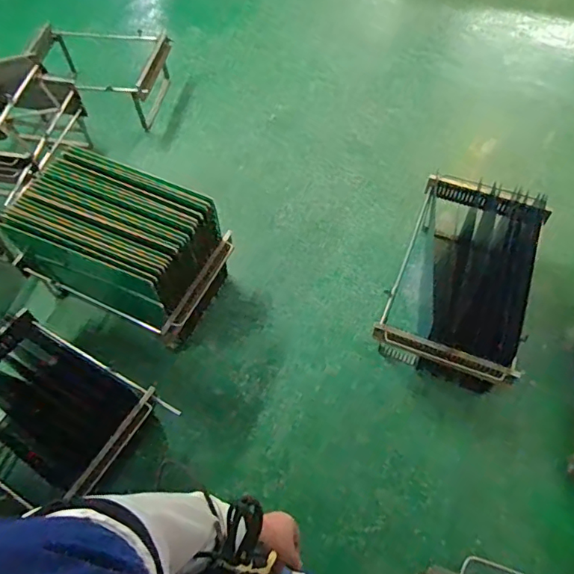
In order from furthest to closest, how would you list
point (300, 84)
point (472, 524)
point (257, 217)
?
point (300, 84)
point (257, 217)
point (472, 524)

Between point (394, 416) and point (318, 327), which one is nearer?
point (394, 416)

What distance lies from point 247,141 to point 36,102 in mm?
974

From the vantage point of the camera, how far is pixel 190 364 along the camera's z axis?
5.885 ft

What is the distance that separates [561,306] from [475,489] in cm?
73.5

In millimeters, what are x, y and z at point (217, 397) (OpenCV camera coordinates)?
(-235, 374, 1716)

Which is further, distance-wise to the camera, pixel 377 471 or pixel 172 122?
pixel 172 122

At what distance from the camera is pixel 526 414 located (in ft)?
5.617

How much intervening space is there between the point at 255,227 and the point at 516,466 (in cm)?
130.9

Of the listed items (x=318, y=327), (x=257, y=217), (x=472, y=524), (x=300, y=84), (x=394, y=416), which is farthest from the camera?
(x=300, y=84)

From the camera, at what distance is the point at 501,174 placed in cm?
236.8

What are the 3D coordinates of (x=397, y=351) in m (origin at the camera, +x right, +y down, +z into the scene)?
(0.383, 0.225, 1.771)

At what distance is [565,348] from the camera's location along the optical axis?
178.0 cm

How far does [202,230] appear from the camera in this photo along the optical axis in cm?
159.6

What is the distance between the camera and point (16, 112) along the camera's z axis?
2.296 m

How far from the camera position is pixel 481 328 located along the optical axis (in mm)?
1574

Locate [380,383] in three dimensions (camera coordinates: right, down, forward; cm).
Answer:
(31.7, 32.7, 172.0)

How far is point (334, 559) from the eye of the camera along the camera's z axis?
1434 millimetres

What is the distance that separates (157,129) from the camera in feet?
8.327

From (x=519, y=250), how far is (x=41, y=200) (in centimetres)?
161.2

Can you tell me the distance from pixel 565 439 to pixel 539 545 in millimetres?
368

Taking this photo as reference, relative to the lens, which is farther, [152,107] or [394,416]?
[152,107]

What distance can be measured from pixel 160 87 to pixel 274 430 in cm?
191.8
